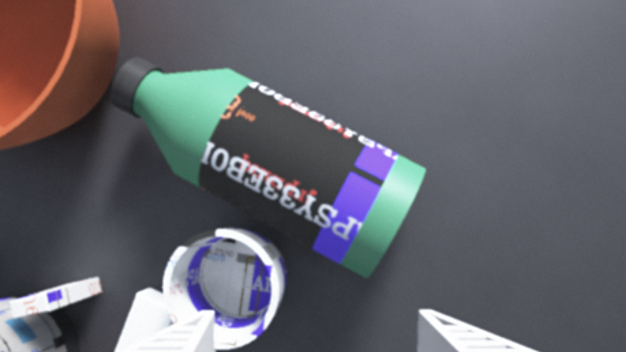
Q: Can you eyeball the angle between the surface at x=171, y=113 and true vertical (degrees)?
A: 59
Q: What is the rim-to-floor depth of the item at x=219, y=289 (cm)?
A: 4.6
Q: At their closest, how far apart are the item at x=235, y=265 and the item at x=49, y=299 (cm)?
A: 5.9
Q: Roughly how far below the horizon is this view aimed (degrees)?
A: 84
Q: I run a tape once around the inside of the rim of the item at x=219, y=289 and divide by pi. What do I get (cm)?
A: 5.3
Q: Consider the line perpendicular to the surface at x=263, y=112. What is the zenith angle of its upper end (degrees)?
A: 36
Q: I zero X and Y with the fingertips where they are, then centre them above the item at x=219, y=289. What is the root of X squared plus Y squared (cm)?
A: 5.5
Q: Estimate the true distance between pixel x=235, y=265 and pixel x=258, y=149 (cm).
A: 9.1
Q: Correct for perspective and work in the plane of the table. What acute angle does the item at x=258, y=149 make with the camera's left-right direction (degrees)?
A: 28
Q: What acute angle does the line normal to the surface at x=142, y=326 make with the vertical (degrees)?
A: 0
